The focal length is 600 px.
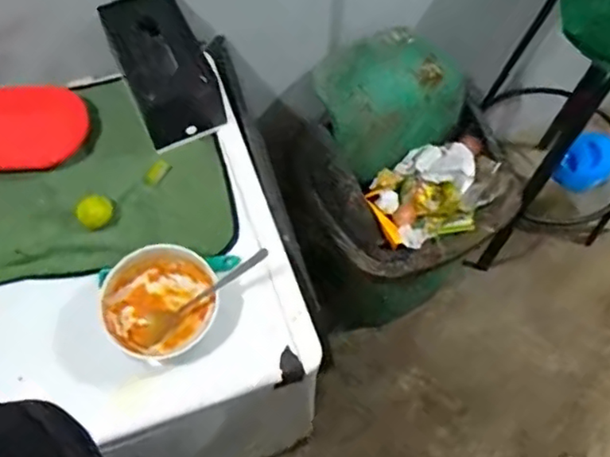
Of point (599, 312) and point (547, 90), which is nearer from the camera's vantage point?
point (547, 90)

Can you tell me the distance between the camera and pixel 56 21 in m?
0.773

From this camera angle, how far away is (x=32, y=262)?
0.712 metres

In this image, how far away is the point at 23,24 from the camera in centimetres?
76.7

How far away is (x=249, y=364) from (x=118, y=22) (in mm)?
492

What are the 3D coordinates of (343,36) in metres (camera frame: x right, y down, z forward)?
(0.070, -0.349, 1.083)

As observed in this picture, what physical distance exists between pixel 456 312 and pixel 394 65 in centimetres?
84.4

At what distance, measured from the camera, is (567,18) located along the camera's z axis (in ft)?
3.369

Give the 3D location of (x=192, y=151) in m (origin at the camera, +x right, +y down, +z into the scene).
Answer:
(-0.153, -0.105, 0.803)

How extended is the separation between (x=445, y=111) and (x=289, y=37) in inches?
12.07

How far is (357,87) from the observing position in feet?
3.390

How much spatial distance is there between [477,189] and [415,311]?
0.478 m

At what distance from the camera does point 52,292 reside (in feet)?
2.335

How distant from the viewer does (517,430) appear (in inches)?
56.92

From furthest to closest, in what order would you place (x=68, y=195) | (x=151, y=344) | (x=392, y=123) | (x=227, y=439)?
1. (x=227, y=439)
2. (x=392, y=123)
3. (x=68, y=195)
4. (x=151, y=344)

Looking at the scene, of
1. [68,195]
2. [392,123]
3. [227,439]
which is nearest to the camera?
[68,195]

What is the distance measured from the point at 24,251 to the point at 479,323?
1237 millimetres

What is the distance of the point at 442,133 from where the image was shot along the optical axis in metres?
1.102

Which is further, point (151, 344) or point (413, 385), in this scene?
point (413, 385)

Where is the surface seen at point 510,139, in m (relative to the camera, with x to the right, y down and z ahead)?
(0.526, -0.229, 1.557)

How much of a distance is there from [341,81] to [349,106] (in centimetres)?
4.7

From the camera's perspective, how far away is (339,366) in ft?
4.777

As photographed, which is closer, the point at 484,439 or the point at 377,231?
the point at 377,231
